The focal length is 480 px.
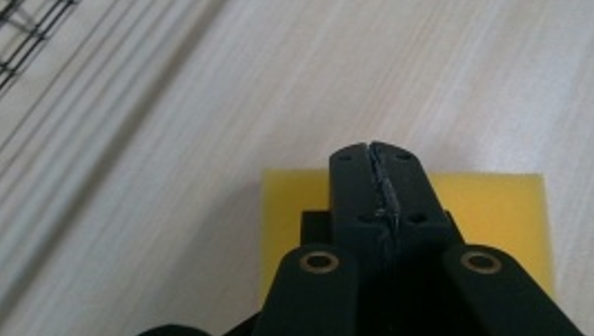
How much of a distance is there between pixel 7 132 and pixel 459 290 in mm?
128

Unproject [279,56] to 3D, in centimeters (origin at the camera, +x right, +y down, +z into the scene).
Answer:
(-0.5, -3.4, 14.8)

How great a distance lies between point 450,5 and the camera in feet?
0.51

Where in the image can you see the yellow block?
[515,219]

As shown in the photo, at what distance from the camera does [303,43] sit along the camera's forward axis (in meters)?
0.15

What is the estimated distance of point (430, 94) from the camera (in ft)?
0.49

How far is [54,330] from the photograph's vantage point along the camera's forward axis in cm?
13.0

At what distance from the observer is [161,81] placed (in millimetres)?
144

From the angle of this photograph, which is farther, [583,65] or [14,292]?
[583,65]

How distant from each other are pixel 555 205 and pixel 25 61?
0.16 meters

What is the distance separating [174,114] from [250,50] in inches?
1.18

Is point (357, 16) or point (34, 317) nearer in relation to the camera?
point (34, 317)

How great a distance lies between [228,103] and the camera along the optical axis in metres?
0.14

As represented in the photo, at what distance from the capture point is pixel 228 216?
0.14m

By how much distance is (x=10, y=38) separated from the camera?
14.2 centimetres

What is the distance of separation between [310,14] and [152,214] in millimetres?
77

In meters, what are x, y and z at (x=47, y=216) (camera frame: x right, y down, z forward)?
(-0.067, 0.013, 0.135)
